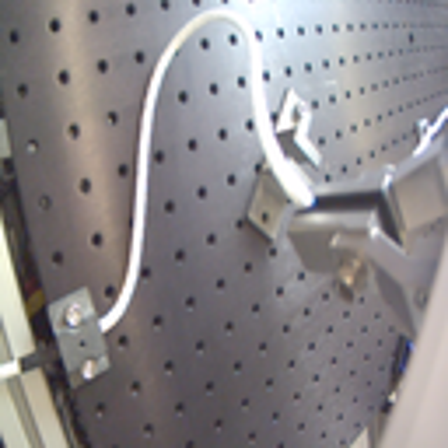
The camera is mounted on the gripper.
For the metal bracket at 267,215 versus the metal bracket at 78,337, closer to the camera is the metal bracket at 78,337.
